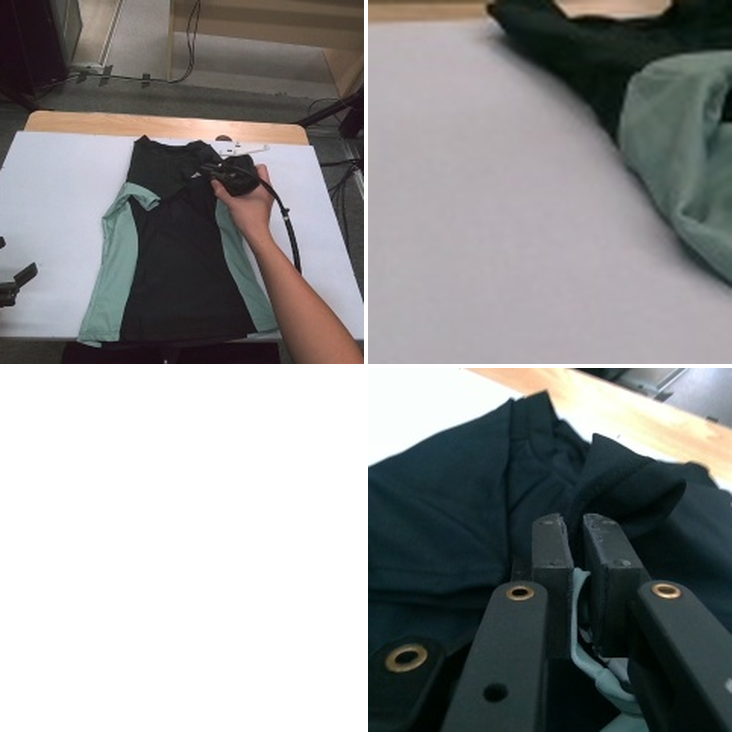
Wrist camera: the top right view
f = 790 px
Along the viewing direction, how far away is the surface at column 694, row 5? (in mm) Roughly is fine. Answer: 520 millimetres
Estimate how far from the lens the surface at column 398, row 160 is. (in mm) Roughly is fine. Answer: 309 millimetres
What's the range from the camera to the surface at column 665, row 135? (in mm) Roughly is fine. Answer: 306 millimetres
